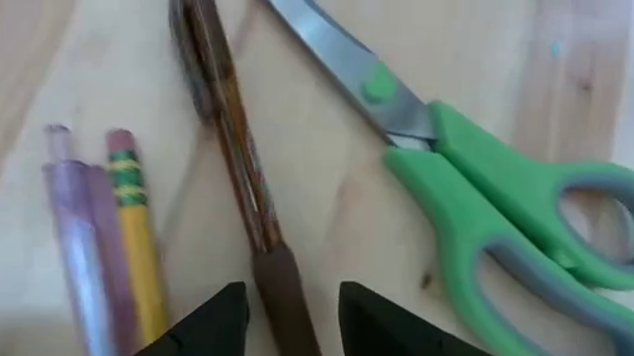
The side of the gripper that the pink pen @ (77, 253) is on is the left.
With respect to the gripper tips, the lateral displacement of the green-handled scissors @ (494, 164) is 5.9cm right.
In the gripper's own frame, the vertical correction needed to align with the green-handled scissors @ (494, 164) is 3.3cm up.
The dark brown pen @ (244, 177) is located 3.6cm from the end effector's fingertips.
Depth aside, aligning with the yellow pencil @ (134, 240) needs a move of 4.0cm left and 1.9cm up.
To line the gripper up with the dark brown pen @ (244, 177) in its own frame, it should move 1.3cm left and 3.2cm up.
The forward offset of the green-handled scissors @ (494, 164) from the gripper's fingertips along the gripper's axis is 2.1cm.
